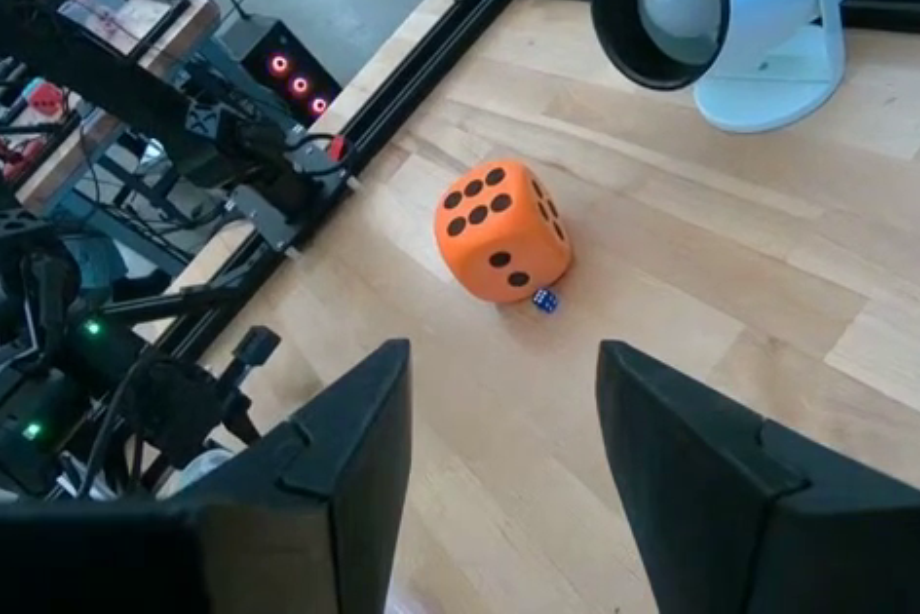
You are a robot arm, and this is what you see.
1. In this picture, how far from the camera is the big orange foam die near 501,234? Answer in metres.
0.449m or so.
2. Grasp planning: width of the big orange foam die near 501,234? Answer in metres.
Roughly 0.091m.
